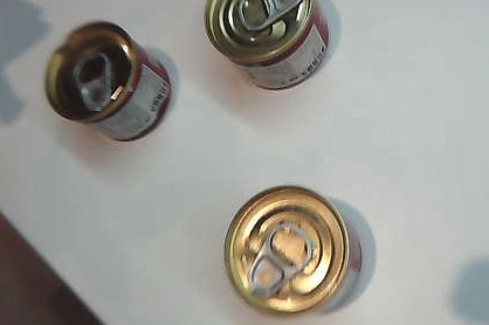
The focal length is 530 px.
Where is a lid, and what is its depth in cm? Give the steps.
Pixel: (286, 240)
Edges: (286, 186), (286, 312)
Apparent size = 312 - 186 = 126 px
True size ~ 5.4 cm
Distance from the camera = focal length * true size / apparent size = 530 * 5.4 / 126 = 22.7 cm
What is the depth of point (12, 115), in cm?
33.6
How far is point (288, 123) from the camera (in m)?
0.28
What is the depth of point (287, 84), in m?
0.28
